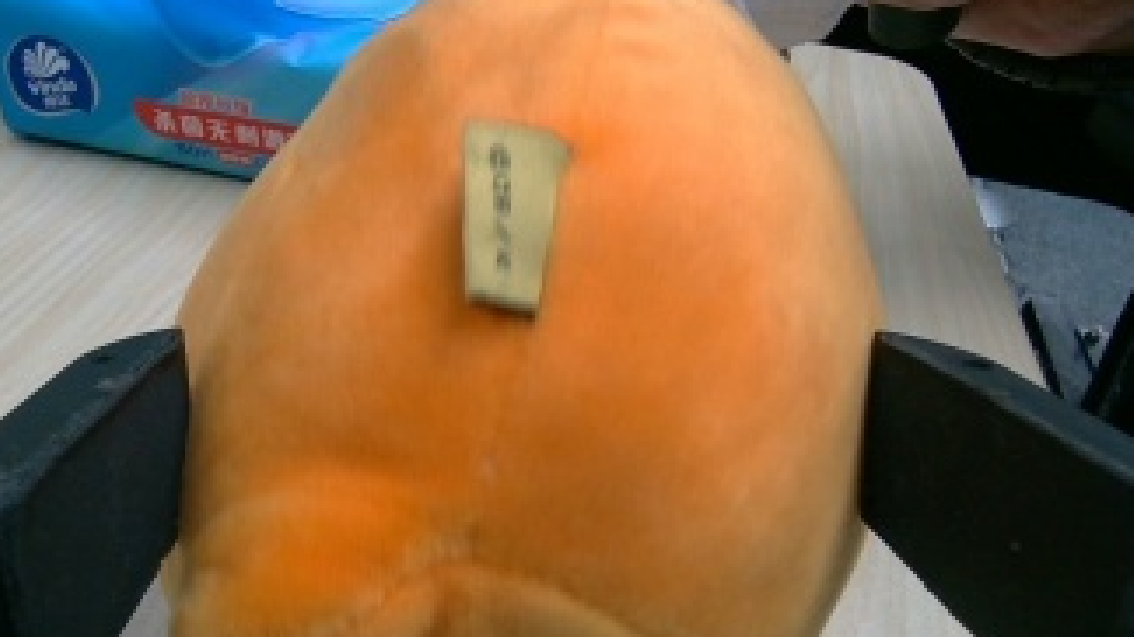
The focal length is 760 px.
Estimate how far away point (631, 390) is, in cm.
7.4
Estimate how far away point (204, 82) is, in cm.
24.3
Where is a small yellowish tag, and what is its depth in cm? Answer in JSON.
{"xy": [512, 211], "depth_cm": 7.5}
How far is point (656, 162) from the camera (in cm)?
7.8
